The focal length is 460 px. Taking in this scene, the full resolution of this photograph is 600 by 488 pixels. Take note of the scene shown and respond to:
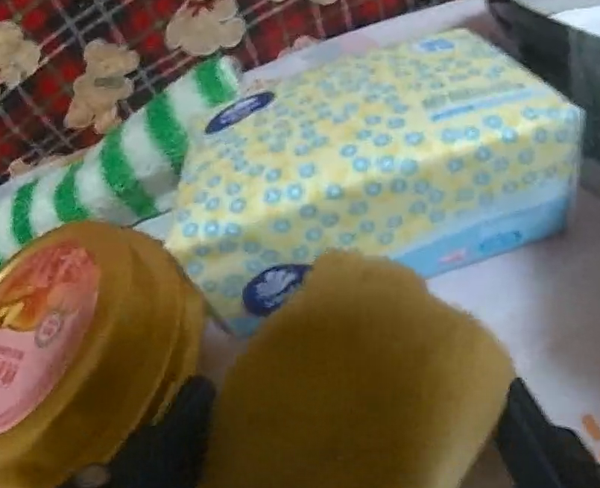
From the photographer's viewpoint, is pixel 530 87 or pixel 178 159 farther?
pixel 178 159

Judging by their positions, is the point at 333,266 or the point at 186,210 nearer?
the point at 333,266

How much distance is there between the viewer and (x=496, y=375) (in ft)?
0.282

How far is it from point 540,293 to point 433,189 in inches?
2.11

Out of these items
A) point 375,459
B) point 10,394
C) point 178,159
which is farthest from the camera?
point 178,159

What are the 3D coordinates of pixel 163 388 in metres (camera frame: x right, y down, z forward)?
(-0.038, 0.039, 0.116)

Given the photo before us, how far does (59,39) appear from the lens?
0.268 m

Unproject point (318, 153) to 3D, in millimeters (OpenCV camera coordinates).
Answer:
(5, -26, 131)

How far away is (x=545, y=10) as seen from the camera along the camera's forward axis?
26.2cm

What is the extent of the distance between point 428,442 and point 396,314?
3.0 cm

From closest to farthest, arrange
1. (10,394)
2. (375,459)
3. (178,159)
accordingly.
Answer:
(375,459), (10,394), (178,159)

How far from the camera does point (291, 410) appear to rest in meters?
0.093

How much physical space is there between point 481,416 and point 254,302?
3.39 inches

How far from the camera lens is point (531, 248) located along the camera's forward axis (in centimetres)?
15.0

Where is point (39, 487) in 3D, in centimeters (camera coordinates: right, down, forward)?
(-7.6, 6.6, 9.9)

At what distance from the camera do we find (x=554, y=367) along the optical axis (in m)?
0.117

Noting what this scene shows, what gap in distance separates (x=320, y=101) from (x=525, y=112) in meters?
0.069

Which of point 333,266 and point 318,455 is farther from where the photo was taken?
point 333,266

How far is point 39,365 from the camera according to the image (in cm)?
11.5

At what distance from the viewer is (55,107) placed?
12.01 inches

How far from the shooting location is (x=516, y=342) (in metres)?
0.128

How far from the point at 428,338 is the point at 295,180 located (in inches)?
2.34

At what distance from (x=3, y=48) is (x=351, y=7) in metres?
0.270
